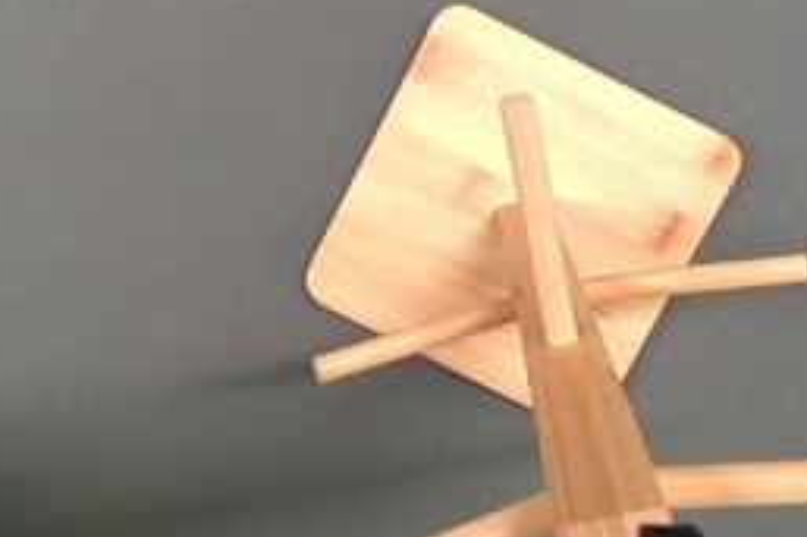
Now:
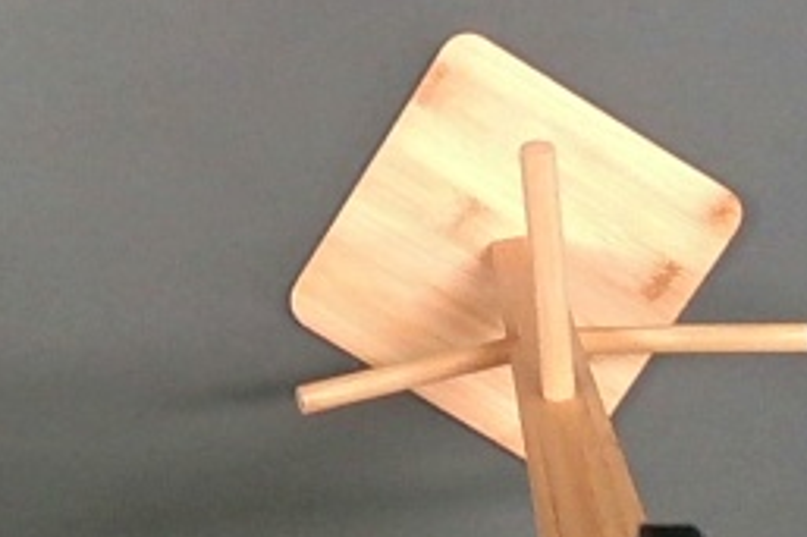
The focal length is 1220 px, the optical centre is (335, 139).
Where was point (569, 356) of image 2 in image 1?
[568, 301]
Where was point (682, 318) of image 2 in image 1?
[687, 263]
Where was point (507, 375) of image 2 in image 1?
[513, 330]
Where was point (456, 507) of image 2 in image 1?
[486, 469]
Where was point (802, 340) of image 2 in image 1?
[799, 271]
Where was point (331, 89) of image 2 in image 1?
[328, 72]
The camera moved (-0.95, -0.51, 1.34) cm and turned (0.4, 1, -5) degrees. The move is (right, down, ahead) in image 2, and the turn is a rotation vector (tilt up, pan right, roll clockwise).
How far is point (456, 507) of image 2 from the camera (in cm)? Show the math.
In image 1: (486, 469)
Lens distortion: small
With the camera's turn undone = (486, 469) rotated by (-0.4, -1, 5) degrees = (435, 489)
Shift in x = 435 - 456 = -21 px
Pixels from centre = 435 - 335 = 100 px
Depth = (focal length * move right - pixels from centre * move ahead) / shift = (1220 * (-0.95) - 100 * 1.34) / (-21) = (-1159 - 134) / (-21) = -1293 / (-21) = 61.6 cm
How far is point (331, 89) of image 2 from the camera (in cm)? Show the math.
In image 1: (328, 72)
Lens distortion: small
With the camera's turn undone = (328, 72) rotated by (-0.4, -1, 5) degrees = (312, 79)
Shift in x = 312 - 331 = -19 px
Pixels from centre = 312 - 335 = -23 px
Depth = (focal length * move right - pixels from centre * move ahead) / shift = (1220 * (-0.95) - (-23) * 1.34) / (-19) = (-1159 - (-30.82)) / (-19) = -1128.18 / (-19) = 59.4 cm
